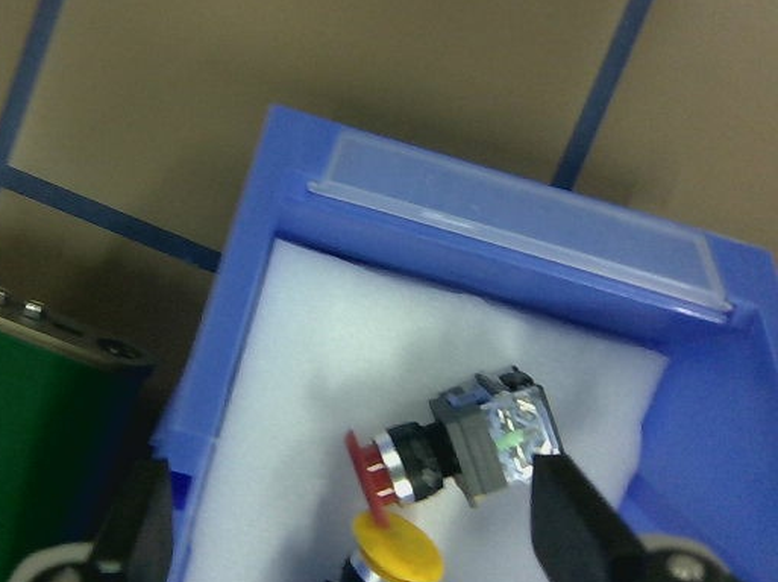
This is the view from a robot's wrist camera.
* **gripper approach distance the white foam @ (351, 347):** 13.1 centimeters
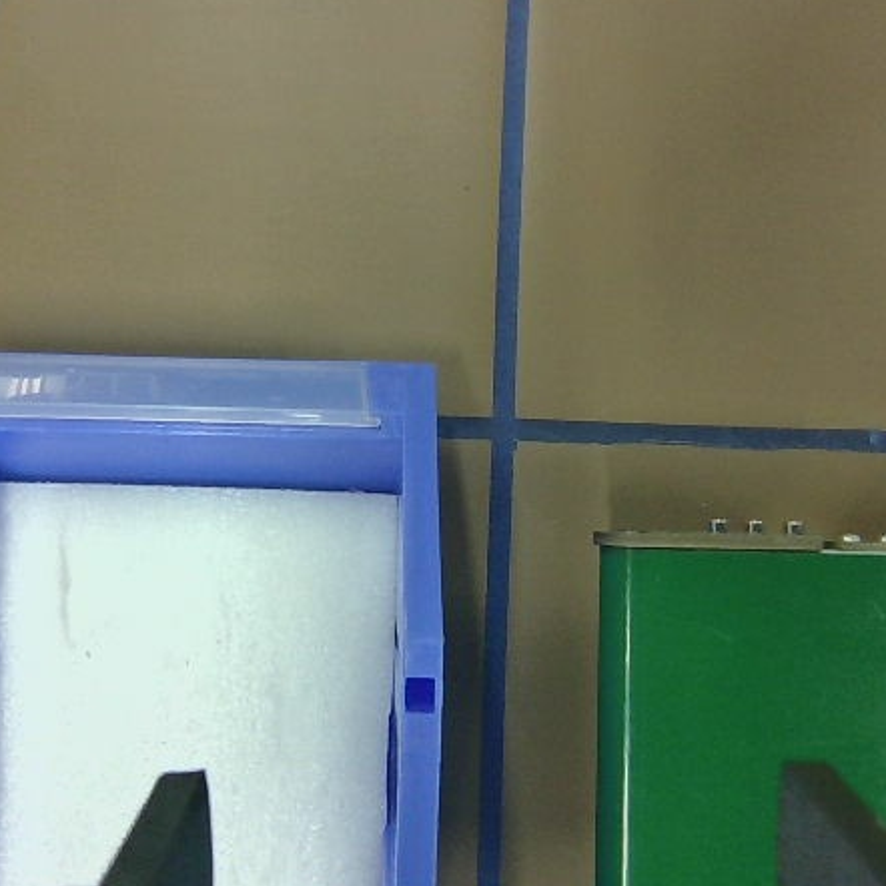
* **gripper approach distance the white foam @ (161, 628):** 21.1 centimeters
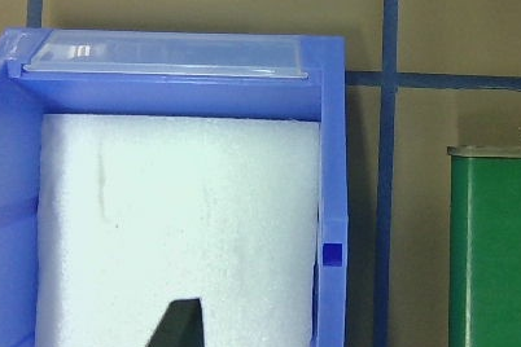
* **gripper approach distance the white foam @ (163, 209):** 20.7 centimeters
